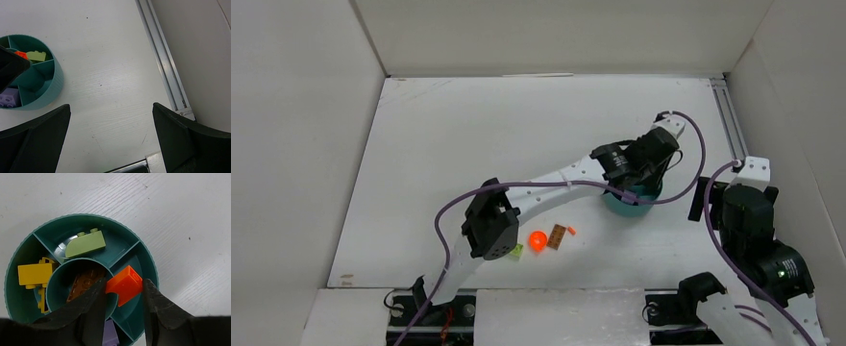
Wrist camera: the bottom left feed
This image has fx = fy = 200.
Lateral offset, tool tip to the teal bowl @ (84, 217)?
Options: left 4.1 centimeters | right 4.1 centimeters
left 4.1 centimeters

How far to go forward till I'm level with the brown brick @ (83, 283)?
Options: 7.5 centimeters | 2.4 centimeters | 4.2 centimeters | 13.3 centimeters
4.2 centimeters

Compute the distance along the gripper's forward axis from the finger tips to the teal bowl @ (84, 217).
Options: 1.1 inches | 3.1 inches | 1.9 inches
3.1 inches

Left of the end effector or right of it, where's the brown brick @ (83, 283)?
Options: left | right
left

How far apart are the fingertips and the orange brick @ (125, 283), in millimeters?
9 millimeters

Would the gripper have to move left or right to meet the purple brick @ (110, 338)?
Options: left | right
left

